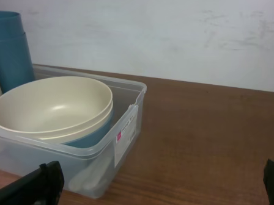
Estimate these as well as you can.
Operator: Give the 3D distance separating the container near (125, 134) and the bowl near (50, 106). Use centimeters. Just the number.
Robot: 18.6
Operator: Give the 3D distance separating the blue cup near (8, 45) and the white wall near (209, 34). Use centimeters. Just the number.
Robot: 46.5
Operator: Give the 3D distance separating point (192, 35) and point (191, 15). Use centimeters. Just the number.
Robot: 5.4
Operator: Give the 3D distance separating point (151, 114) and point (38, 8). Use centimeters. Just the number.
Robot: 51.3
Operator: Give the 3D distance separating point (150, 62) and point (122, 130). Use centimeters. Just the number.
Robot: 40.5
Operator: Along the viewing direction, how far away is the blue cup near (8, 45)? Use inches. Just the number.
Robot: 13.2
